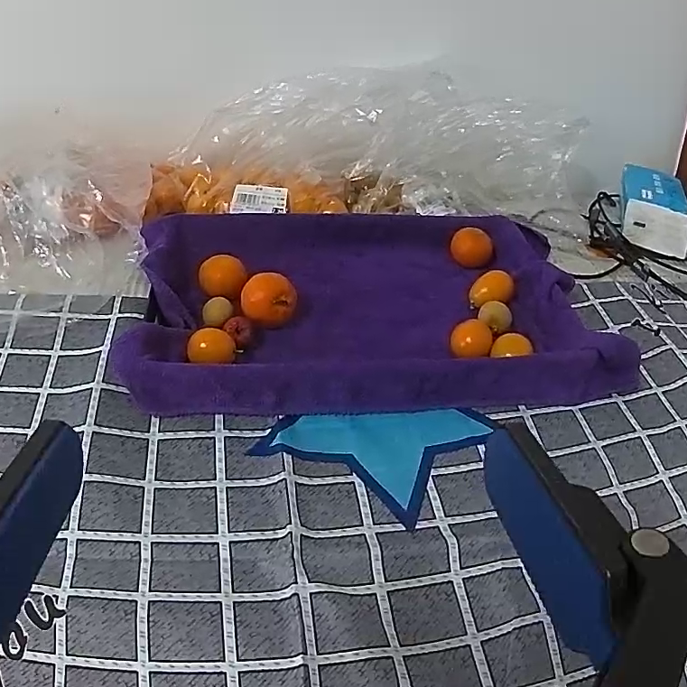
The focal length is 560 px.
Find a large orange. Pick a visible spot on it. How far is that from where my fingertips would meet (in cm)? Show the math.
Where the fingertips would meet: at (283, 421), depth ≈ 13.1 cm
Large orange: at (270, 299), depth ≈ 40.5 cm
Forward = object depth − fingertip depth = 40.5 − 13.1 = 27.4 cm
Right of the fingertips ≈ -1.0 cm
Down from the fingertips ≈ -1.8 cm
Distance = √(forward² + right² + down²) = √(27.4² + (-1.0)² + (-1.8)²) = 27.5 cm
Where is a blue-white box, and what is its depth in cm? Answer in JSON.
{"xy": [655, 206], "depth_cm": 52.8}
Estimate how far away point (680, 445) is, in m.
0.314
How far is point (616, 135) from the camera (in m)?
0.648
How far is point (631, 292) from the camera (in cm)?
47.0
